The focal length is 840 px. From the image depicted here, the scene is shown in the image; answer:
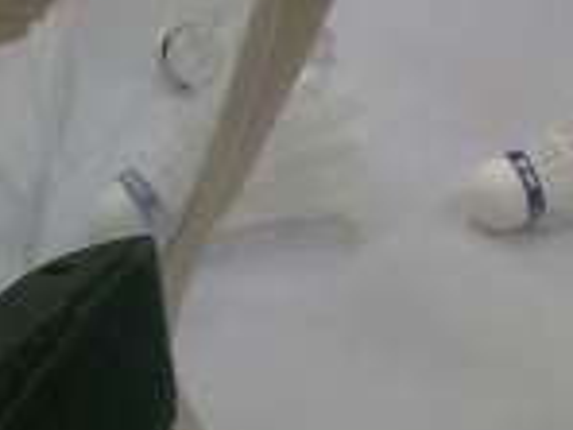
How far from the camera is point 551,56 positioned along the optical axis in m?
0.43

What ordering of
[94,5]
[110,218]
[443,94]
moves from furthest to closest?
[94,5] → [443,94] → [110,218]

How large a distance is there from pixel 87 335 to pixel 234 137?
4.9 cm

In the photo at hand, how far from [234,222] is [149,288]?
8.05 inches

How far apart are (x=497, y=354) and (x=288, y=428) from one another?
2.52 inches

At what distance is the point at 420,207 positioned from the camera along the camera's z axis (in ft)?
0.99

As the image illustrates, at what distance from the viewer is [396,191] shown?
31.1 cm

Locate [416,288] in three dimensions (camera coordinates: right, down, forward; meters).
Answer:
(0.041, 0.023, 0.262)

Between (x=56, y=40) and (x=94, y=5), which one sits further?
(x=94, y=5)

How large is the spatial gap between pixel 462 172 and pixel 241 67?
0.22 m

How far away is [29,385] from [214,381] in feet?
0.54

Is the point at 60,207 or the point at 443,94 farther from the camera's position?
the point at 443,94

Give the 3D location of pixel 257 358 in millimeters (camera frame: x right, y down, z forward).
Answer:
(-7, 39, 236)

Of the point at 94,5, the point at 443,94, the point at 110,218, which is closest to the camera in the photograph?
the point at 110,218

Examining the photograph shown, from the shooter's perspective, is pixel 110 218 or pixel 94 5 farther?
pixel 94 5

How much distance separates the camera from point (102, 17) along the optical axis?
17.95 inches

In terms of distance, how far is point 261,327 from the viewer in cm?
24.7

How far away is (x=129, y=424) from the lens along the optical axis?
0.08 m

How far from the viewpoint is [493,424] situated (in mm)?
212

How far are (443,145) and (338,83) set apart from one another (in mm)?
72

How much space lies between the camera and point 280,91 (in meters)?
0.12

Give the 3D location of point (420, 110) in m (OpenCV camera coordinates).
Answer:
(0.060, -0.047, 0.372)

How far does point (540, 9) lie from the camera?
498 millimetres
